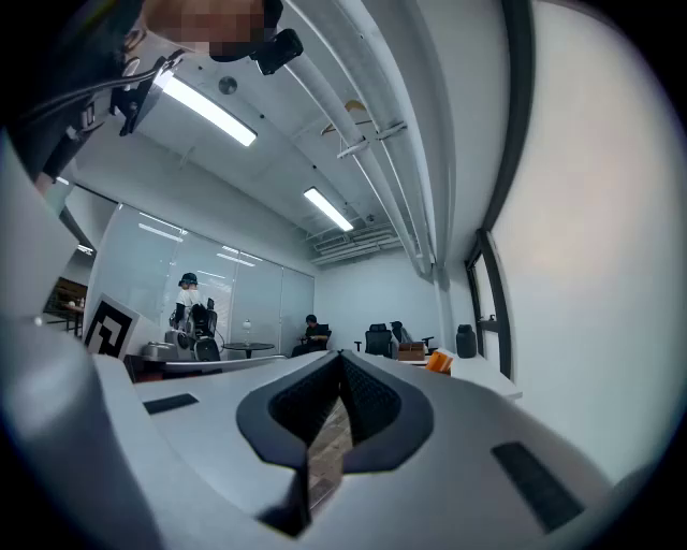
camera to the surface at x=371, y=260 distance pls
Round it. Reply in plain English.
Maybe 4.1 m.
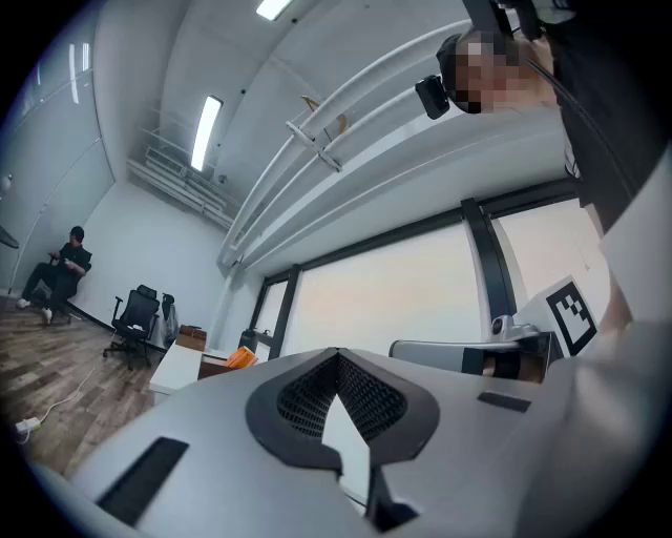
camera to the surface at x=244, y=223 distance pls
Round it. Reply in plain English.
Maybe 1.6 m.
